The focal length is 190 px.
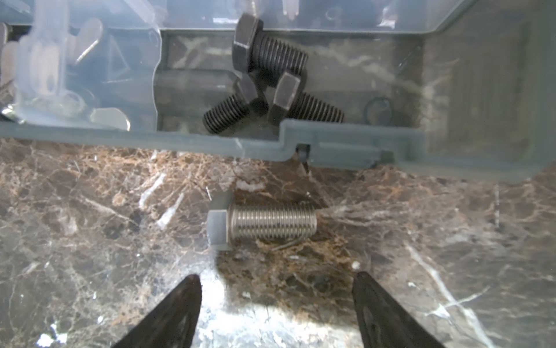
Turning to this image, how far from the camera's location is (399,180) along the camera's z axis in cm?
10.0

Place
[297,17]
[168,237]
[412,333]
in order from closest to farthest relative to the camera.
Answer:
[412,333] < [297,17] < [168,237]

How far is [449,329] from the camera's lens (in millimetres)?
98

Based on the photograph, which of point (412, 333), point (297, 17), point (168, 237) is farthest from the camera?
point (168, 237)

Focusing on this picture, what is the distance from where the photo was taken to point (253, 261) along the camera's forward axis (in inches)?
4.23

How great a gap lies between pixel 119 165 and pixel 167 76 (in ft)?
0.186

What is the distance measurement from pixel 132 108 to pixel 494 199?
19.4 centimetres

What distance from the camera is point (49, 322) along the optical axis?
0.397ft

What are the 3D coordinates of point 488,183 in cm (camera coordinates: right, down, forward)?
(10.4, 0.5, 9.6)

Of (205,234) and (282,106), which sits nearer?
(282,106)

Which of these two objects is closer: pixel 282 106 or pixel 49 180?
pixel 282 106

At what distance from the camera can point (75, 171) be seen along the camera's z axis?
4.70 inches

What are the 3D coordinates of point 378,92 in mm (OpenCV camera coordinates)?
(52, -38, 101)

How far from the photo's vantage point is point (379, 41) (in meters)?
0.100

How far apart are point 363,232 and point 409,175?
0.036 m

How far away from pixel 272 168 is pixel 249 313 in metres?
0.075

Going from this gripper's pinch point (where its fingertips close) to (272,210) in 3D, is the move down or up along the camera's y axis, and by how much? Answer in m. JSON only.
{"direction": "up", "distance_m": 0.034}

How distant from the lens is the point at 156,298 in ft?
0.372

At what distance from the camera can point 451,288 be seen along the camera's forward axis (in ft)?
0.321

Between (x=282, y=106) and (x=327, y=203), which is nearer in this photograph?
(x=282, y=106)

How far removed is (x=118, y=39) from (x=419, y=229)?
187mm

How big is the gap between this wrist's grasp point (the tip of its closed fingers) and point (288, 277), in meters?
0.012

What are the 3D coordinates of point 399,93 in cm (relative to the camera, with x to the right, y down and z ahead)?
(6.2, -3.8, 9.9)

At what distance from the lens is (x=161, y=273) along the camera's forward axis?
0.113m

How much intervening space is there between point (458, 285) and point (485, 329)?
0.075 ft

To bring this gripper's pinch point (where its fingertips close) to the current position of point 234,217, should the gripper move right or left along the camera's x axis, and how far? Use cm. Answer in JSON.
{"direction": "left", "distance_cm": 2.0}

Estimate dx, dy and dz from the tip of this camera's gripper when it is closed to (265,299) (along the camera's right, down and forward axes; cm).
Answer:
(-0.7, 1.4, 1.2)
